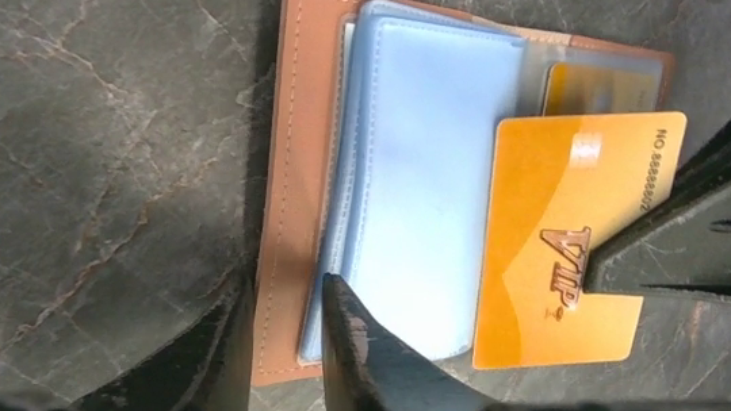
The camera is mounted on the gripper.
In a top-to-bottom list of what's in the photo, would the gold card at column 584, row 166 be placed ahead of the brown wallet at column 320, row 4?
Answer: No
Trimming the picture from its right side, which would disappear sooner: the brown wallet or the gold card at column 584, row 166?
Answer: The gold card
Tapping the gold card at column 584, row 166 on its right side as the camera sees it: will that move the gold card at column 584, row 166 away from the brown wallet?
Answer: No
